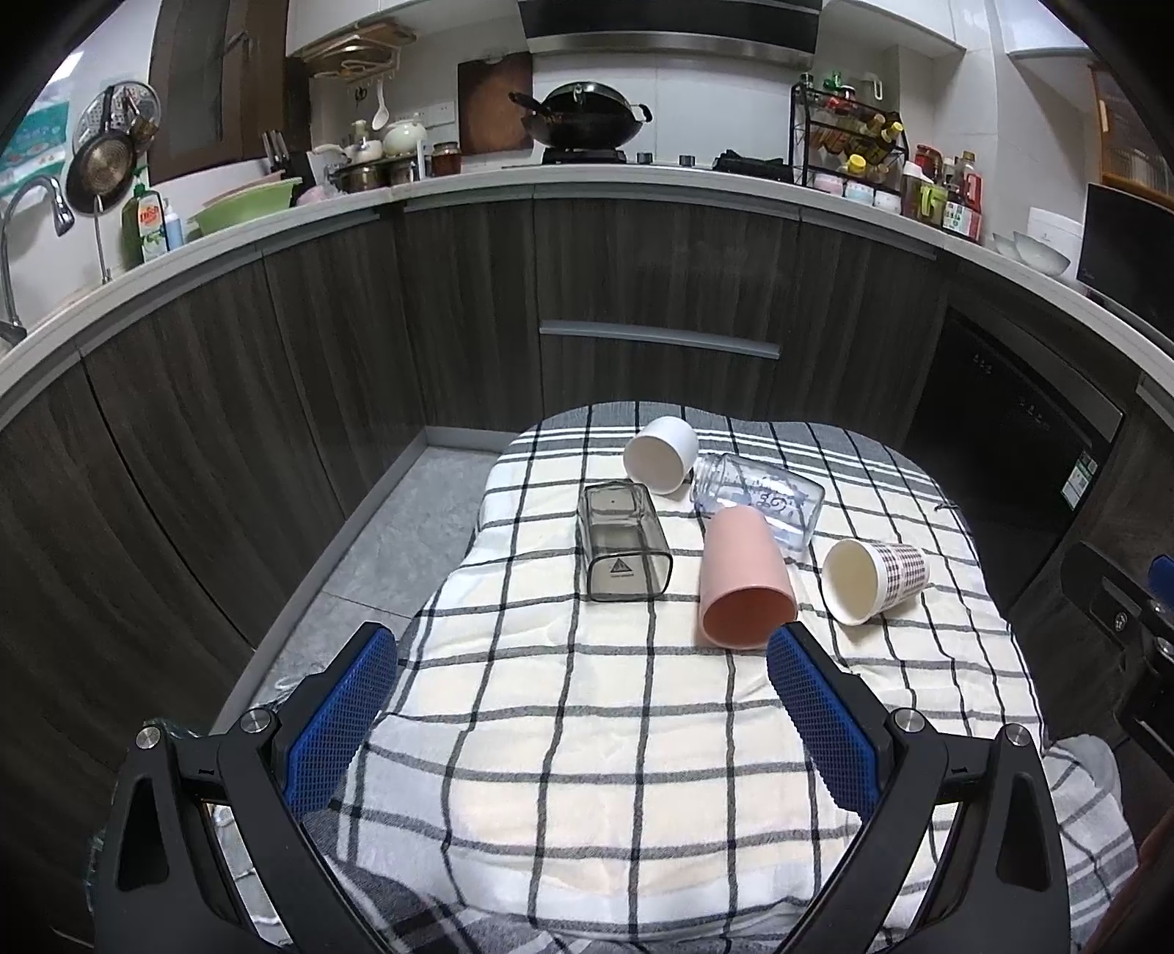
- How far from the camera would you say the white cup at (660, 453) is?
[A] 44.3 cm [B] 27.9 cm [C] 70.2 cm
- [A] 44.3 cm
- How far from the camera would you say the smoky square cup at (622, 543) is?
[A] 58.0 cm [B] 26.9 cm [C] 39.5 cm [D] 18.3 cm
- [C] 39.5 cm
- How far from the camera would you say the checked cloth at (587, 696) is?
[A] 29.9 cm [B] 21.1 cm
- [A] 29.9 cm
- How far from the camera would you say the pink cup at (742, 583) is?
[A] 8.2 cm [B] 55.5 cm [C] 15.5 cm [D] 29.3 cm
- [D] 29.3 cm
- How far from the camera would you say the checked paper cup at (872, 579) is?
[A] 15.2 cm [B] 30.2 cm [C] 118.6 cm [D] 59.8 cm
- [B] 30.2 cm
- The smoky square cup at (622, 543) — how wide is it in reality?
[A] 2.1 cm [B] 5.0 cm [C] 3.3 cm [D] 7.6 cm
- [D] 7.6 cm
